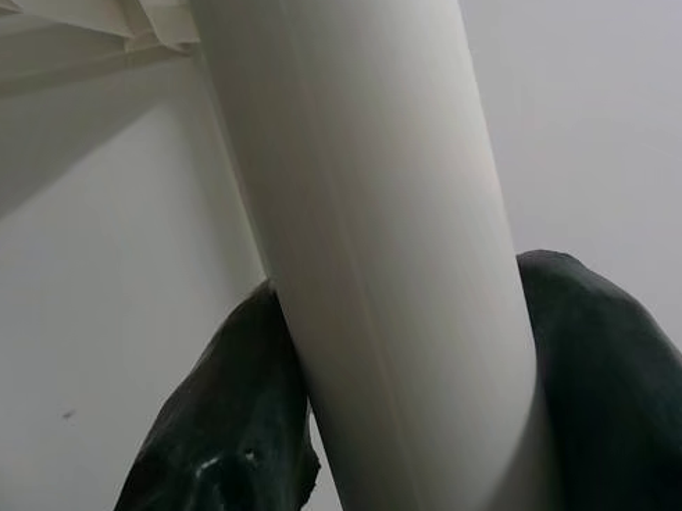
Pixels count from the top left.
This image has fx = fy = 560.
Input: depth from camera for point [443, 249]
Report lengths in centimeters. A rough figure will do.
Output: 6 centimeters.
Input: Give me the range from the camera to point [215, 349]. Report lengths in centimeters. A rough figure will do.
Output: 7 centimeters.
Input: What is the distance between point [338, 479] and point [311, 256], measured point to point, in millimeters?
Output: 32 millimeters.
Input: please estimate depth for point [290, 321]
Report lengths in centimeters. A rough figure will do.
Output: 8 centimeters.
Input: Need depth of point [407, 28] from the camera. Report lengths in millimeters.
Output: 62 millimeters.
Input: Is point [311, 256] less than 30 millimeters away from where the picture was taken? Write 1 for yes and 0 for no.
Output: 0
